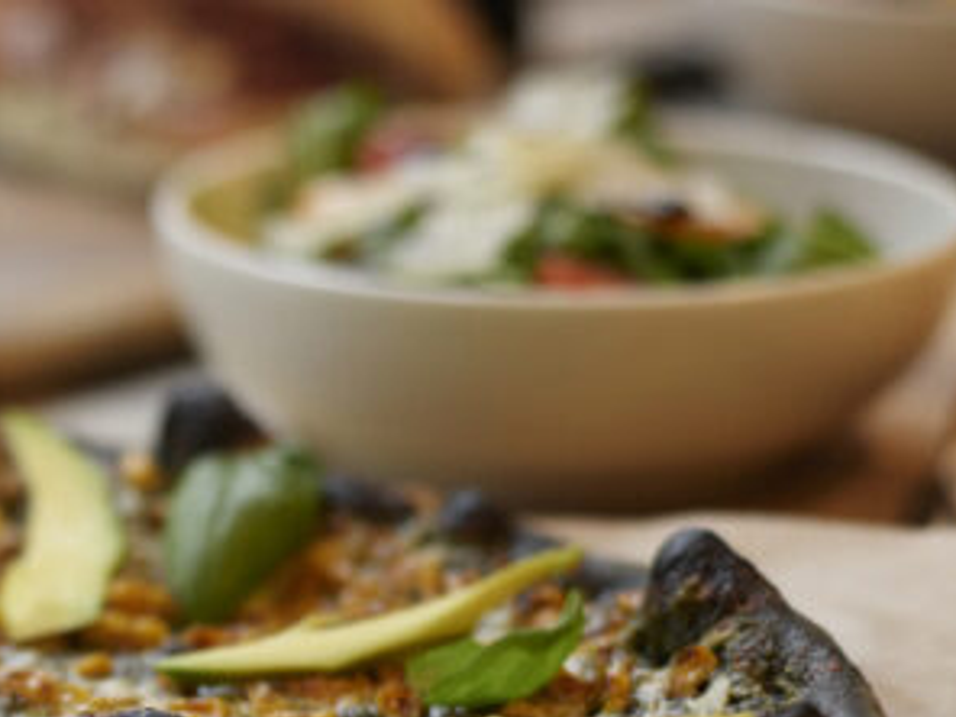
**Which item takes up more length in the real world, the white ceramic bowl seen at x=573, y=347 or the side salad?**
the white ceramic bowl

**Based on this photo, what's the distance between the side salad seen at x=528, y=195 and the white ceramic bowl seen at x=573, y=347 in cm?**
6.6 centimeters

